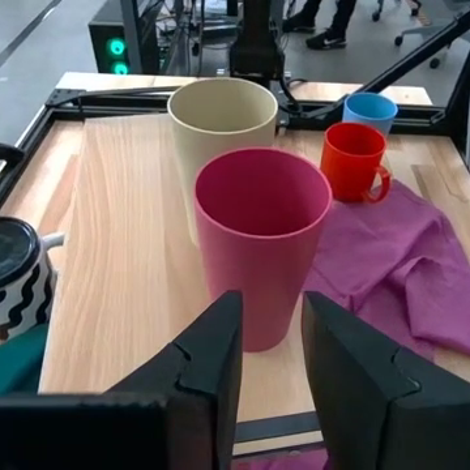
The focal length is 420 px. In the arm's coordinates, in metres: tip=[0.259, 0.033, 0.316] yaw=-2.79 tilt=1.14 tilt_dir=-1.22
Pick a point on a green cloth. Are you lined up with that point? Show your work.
Green cloth: pixel (4, 372)
Where the gripper would land if it went straight down: below the image
Offset right in the image ~ -0.223 m
Offset up in the image ~ 0.119 m
Image right, in the arm's axes = (cos(yaw), sin(yaw)) = (cos(-2.79), sin(-2.79)) = (-0.939, -0.344)
Image up, in the arm's axes = (-sin(yaw), cos(yaw)) = (0.344, -0.939)
Move = offset right * image right + offset up * image up = -0.223 * (-0.939, -0.344) + 0.119 * (0.344, -0.939) = (0.250, -0.035) m
New position = tip + move = (0.259, 0.033) + (0.250, -0.035) = (0.509, -0.002) m
Length of the move = sqrt(0.250**2 + (-0.035)**2) = 0.252 m
Lined up (within 0.02 m)? 0.252 >= 0.02, so no
